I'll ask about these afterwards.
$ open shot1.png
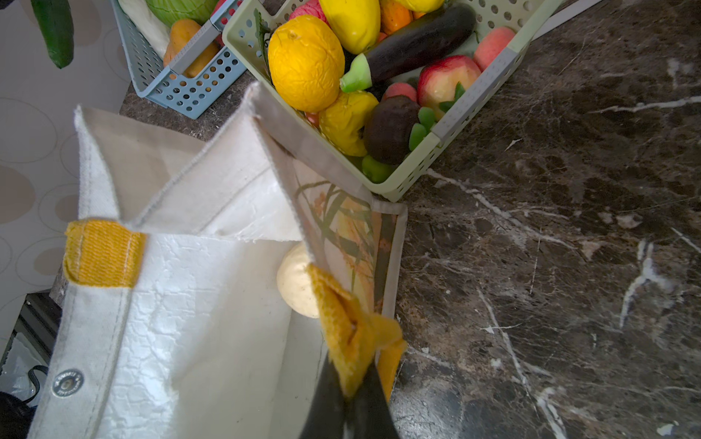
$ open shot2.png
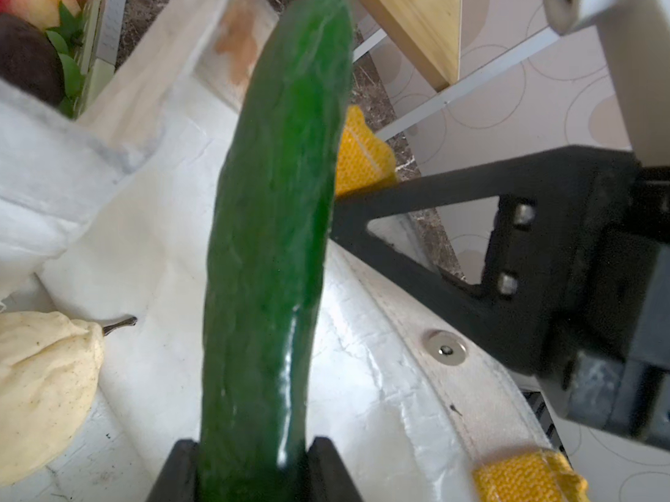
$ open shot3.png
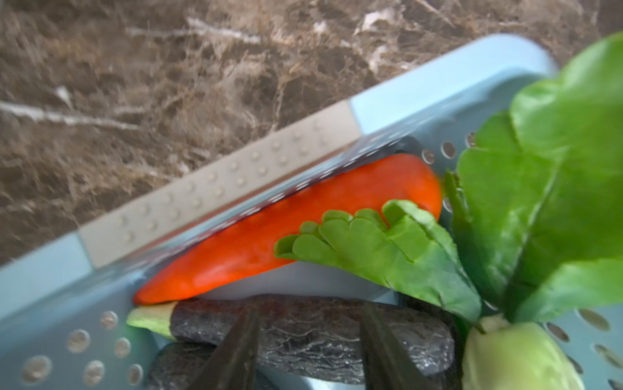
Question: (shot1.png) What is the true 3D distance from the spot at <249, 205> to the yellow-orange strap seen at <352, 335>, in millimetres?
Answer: About 81 mm

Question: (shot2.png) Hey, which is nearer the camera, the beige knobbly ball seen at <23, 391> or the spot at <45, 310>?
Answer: The beige knobbly ball seen at <23, 391>

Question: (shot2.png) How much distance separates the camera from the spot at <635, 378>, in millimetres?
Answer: About 119 mm

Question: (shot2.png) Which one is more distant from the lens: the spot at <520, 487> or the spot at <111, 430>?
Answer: The spot at <111, 430>

